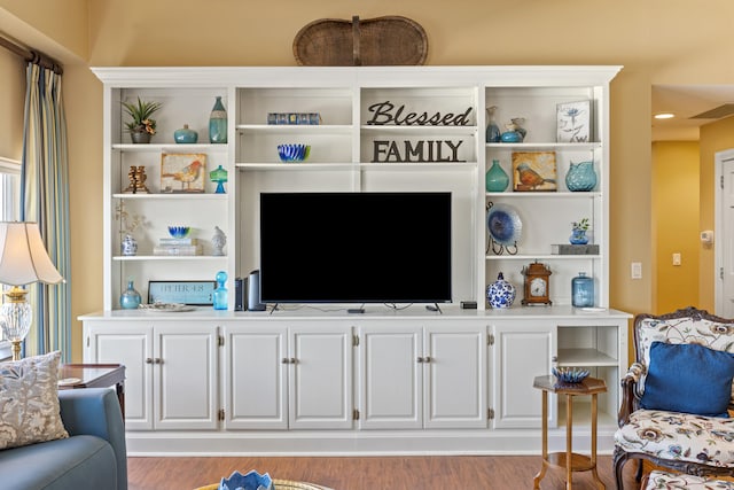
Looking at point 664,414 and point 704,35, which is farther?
point 704,35

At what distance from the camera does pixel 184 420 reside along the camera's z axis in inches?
148

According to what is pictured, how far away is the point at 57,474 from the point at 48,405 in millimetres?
386

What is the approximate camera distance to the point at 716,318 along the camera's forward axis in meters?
3.41

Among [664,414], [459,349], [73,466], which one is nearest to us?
[73,466]

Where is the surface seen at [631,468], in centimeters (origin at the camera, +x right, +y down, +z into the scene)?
(155, 131, 357)

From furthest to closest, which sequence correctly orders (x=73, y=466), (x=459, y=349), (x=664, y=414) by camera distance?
(x=459, y=349) → (x=664, y=414) → (x=73, y=466)

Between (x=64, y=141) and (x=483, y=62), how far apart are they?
2931 mm

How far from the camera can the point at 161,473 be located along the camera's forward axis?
3.51m

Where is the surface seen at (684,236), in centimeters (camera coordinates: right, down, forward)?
(374, -9, 720)

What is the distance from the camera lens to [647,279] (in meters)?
4.27

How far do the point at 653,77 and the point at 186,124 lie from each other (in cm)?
329

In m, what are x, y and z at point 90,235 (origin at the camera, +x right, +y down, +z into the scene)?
(-1.95, -0.06, 4.29)

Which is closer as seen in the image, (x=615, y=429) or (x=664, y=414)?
(x=664, y=414)

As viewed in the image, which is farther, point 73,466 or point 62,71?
point 62,71

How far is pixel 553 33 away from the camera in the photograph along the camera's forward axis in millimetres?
4254

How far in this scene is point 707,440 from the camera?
273 centimetres

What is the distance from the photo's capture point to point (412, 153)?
4184 millimetres

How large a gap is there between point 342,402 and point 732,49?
11.8ft

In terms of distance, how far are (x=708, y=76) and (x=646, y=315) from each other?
190 cm

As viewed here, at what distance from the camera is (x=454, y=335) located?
375cm

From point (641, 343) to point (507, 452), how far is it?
1.05m

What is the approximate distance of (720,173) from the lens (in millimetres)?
5789
